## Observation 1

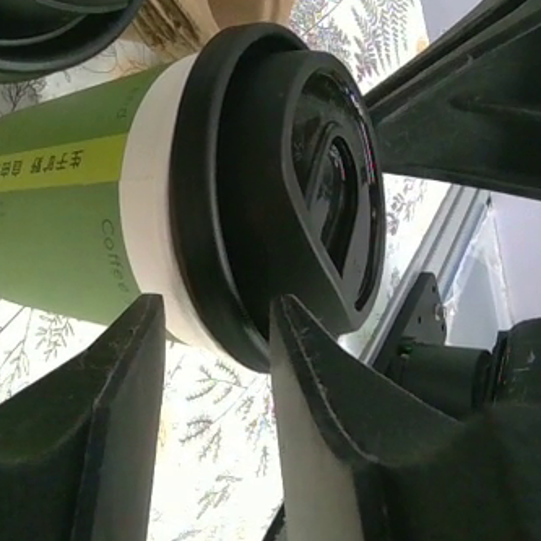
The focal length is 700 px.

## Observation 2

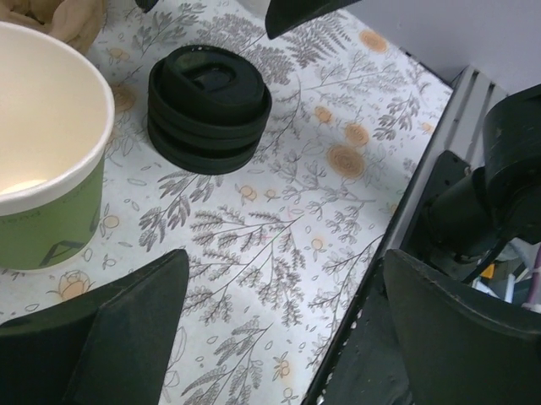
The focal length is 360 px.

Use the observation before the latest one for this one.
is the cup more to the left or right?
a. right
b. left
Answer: b
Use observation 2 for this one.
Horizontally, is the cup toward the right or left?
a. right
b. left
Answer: b
